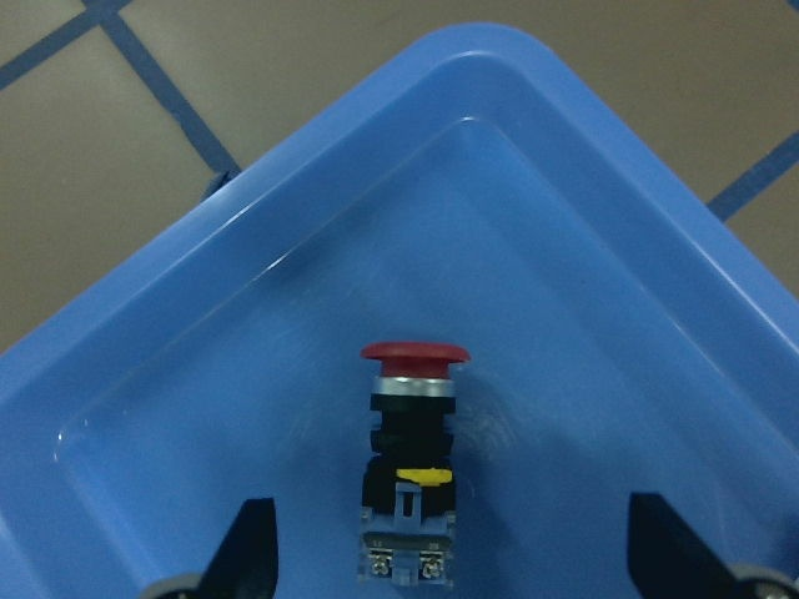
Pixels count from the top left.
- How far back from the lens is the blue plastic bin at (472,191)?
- 23.2 centimetres
